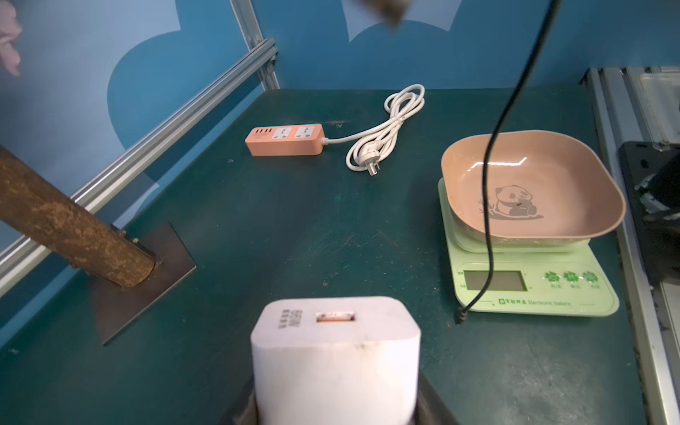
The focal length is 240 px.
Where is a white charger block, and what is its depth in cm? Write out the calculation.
Pixel: (336, 350)
Edges: (253, 360), (418, 360)
Apparent span = 418 - 253 = 165 px
Actual span ≈ 4.5 cm
Distance from the camera = focal length * actual span / apparent span = 240 * 4.5 / 165 = 6.5 cm
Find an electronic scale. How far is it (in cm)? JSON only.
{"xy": [546, 279], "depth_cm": 22.8}
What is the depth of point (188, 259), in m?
0.351
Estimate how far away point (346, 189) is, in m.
0.373
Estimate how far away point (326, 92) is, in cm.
57.3
